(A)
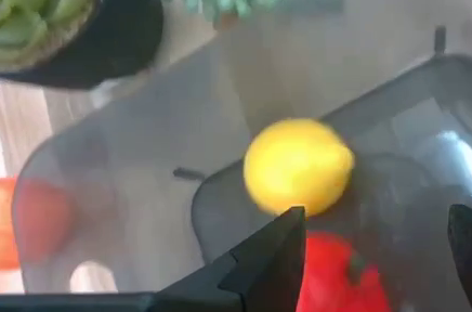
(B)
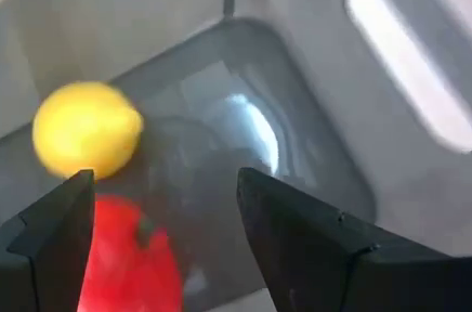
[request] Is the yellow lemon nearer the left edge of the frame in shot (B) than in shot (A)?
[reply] yes
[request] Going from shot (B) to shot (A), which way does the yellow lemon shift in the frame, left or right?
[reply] right
